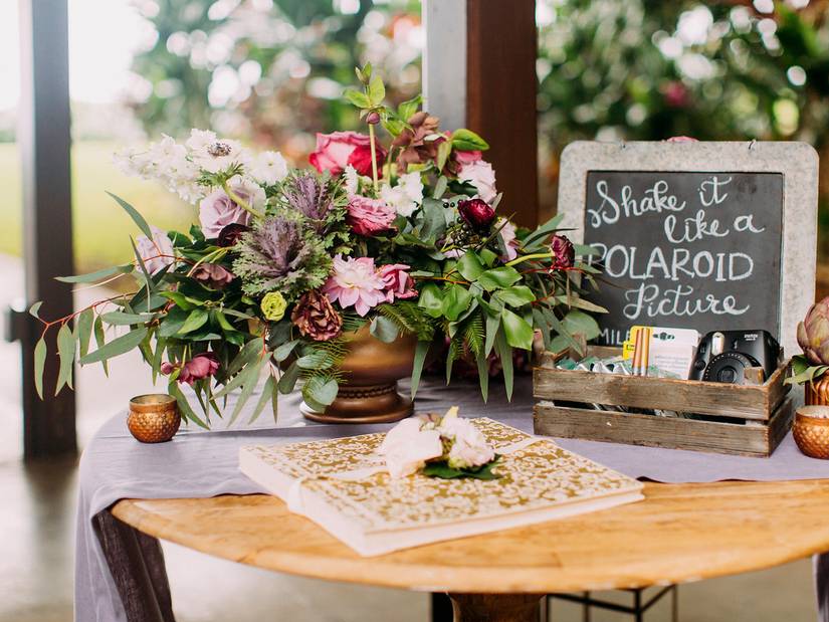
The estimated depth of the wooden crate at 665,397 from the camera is 191cm.
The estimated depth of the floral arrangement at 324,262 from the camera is 192cm.
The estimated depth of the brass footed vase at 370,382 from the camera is 205cm.
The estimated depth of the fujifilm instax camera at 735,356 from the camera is 196cm.
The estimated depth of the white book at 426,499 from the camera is 167cm.
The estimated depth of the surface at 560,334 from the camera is 204cm.
